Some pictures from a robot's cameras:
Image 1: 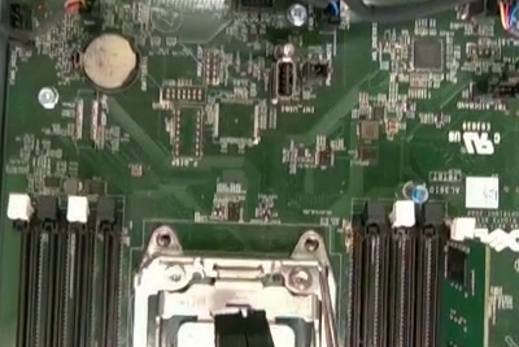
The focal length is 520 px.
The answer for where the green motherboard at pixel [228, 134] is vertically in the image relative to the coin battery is down.
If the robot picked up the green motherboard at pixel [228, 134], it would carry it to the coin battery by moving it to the left in the frame.
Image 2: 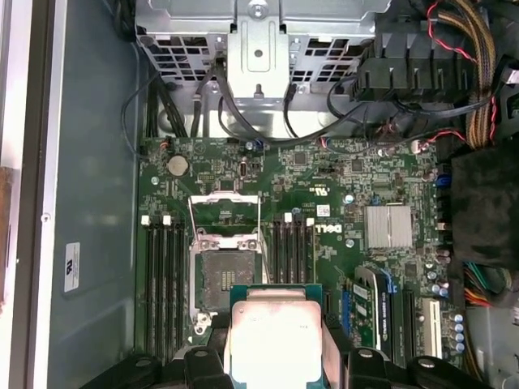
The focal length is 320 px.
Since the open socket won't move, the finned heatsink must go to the left in the image to meet it.
